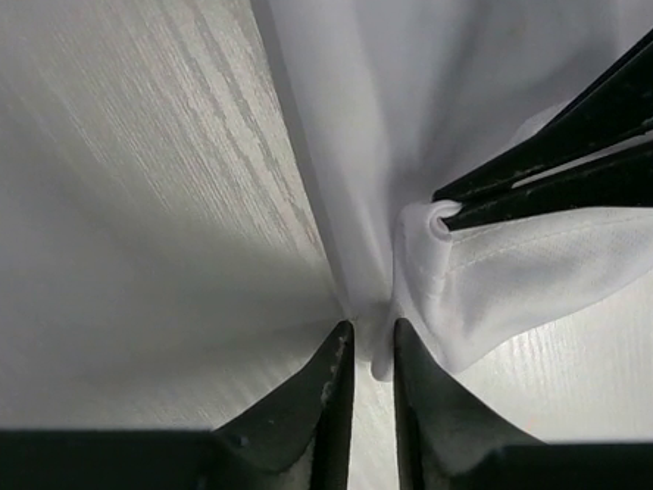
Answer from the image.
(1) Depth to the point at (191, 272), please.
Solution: Depth: 5.0 inches.
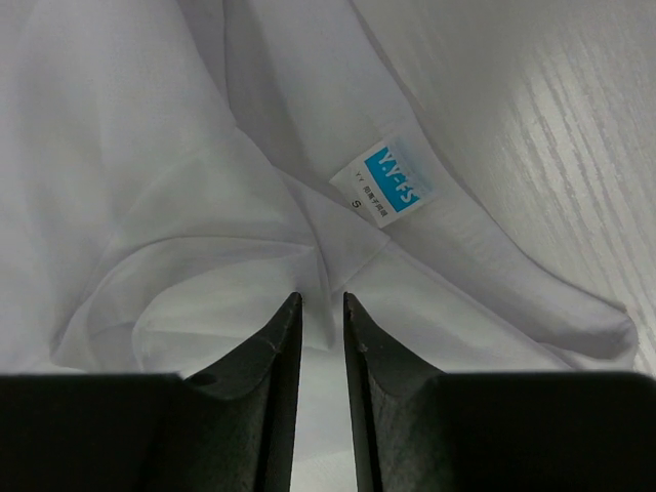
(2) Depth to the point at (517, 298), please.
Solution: Depth: 5.7 inches.
